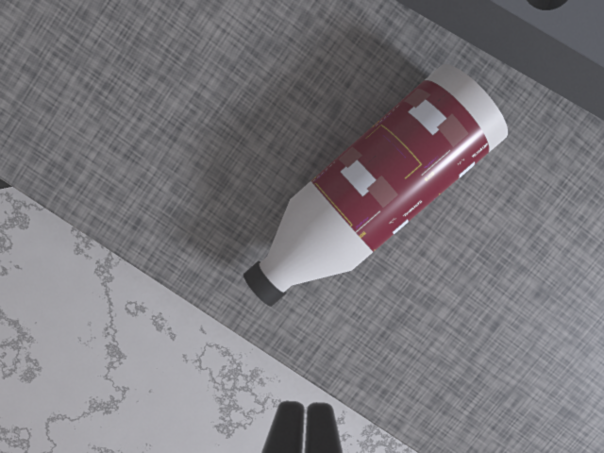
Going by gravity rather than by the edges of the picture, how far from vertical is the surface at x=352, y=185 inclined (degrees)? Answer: 60°
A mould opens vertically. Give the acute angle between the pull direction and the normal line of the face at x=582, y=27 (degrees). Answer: 0°
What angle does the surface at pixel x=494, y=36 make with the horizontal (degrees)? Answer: 90°
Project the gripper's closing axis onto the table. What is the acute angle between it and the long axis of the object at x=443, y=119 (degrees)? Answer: 43°
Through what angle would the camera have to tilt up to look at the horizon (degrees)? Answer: 80°
